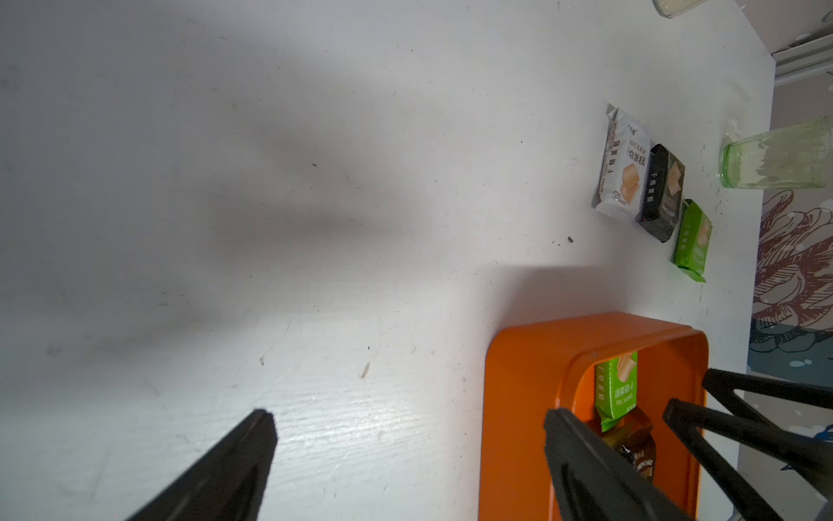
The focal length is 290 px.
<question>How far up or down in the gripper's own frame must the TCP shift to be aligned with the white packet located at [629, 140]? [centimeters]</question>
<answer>5.8 cm up.</answer>
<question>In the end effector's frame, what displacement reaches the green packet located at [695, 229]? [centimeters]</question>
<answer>31.5 cm right; 3.4 cm down; 23.8 cm forward.</answer>
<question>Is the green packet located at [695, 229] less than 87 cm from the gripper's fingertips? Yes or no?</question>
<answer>Yes.</answer>
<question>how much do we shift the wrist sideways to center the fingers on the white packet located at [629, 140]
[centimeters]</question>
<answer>18.4 cm right.</answer>
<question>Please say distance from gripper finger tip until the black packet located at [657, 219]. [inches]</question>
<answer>12.2 in.</answer>
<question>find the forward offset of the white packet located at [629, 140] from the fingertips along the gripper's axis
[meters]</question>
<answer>0.200 m.</answer>
